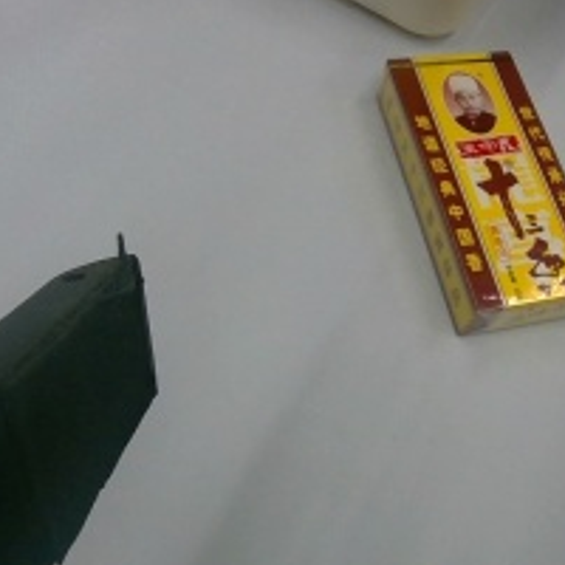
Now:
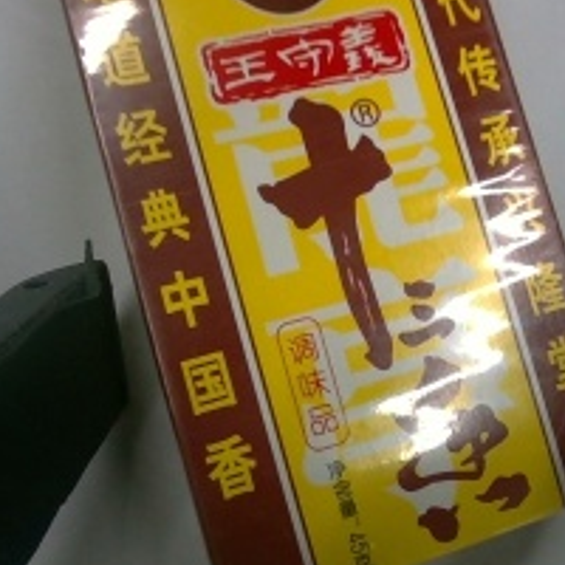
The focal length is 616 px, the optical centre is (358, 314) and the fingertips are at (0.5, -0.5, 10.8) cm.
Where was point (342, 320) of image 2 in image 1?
[506, 223]
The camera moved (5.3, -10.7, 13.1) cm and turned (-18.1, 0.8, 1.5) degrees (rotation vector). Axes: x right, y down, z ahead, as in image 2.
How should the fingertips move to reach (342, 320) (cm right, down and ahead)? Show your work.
Same point in image 1: (506, 223)
Lens distortion: small
Corrected for the turn = (506, 223) rotated by (18.1, -0.8, -1.5) degrees = (507, 3)
Shift in y = 3 - 320 = -317 px
Pixels from centre = 3 - 314 = -311 px
Depth = (focal length × move down - pixels from centre × move ahead) / shift = (616 × (-10.7) - (-311) × 13.1) / (-317) = (-6591.2 - (-4074.1)) / (-317) = -2517.1 / (-317) = 7.9 cm
Right of the camera = (x - centre x) × depth / focal length = (342 - 358) × 7.9 / 616 = -0.2 cm
Down from the camera = (y - centre y) × depth / focal length = (320 - 314) × 7.9 / 616 = 0.1 cm
Offset = (right, down, depth) - fingertips = (-0.2, 0.1, 7.9) - (0.5, -0.5, 10.8) = (-0.7, 0.6, -2.9) cm
Between the fingers? maybe
